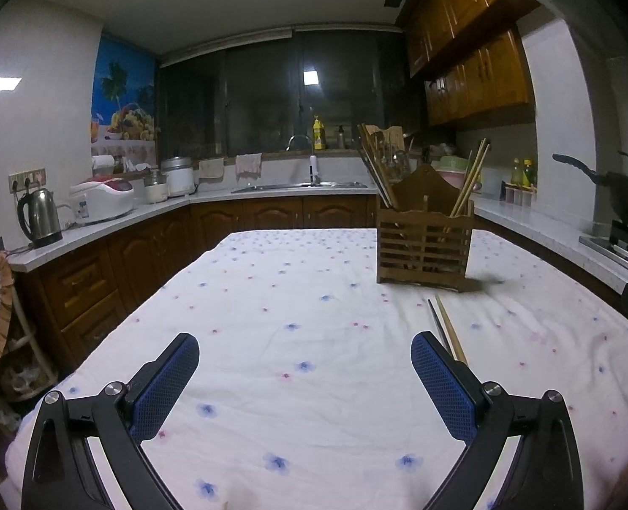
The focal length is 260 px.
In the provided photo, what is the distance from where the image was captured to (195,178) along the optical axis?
192.0 cm

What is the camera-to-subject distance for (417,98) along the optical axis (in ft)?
5.845

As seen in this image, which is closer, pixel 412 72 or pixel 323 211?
pixel 323 211

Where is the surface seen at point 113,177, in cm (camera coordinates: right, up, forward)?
(-94.9, 37.5, 93.0)

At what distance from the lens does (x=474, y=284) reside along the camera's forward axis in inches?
14.27

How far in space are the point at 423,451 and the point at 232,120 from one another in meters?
2.354

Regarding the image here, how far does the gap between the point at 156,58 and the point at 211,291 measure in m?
2.666

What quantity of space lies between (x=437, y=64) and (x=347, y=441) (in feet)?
6.391

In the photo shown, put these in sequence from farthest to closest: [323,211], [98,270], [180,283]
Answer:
1. [323,211]
2. [98,270]
3. [180,283]

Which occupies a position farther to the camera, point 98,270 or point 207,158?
point 207,158

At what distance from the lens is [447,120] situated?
1.419m

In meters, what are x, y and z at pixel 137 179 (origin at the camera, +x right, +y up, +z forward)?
(-1.226, 0.538, 1.469)

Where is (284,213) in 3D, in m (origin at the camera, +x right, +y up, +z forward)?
(-0.161, 0.232, 1.433)

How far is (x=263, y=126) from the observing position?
1944mm

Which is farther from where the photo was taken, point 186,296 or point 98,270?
point 98,270

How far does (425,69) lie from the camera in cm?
137.0

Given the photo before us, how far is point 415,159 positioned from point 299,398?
1.874 m

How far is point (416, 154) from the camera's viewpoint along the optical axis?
167.4cm

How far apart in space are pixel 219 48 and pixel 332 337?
8.303 ft

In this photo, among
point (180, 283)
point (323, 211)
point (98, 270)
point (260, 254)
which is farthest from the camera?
point (323, 211)

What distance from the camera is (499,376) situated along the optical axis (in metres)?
0.181

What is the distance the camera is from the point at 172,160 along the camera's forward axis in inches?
62.41

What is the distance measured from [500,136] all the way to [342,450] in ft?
5.938
